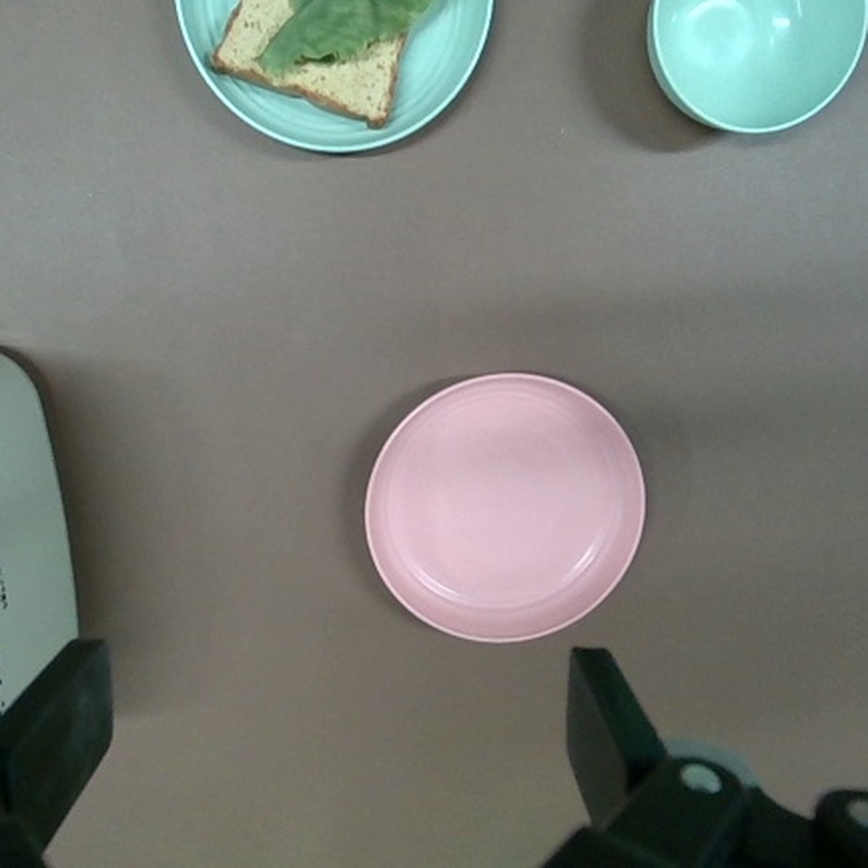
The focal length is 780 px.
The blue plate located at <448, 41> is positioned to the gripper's right.
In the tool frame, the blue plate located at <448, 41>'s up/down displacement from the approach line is 261 millimetres up.
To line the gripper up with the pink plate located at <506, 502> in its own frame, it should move 94 millimetres right and 50 millimetres down.
